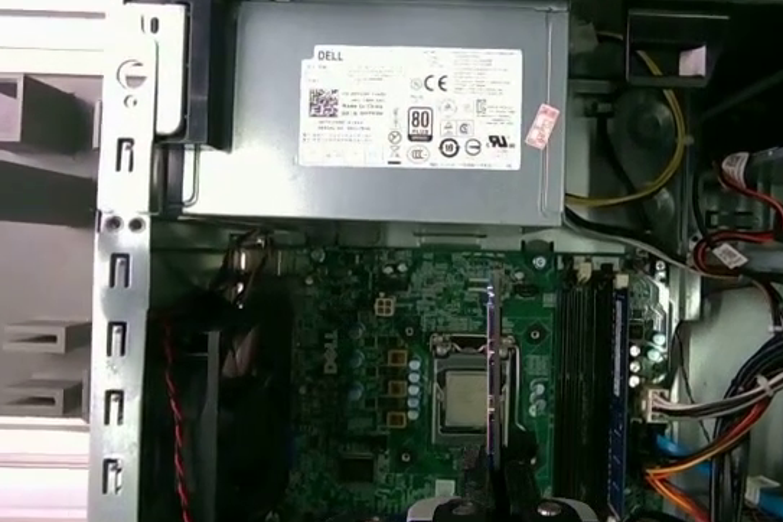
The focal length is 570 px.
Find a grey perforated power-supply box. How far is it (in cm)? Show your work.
Position in the image: (392, 108)
Edges: (236, 103), (564, 113)
Apparent size = √((564 - 236)² + (113 - 103)²) = 328 px
Actual size ≈ 11.5 cm
Distance = focal length · actual size / apparent size = 570 · 11.5 / 328 = 20.0 cm
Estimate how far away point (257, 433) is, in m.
0.244
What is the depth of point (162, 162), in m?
0.191
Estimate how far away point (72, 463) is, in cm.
34.8
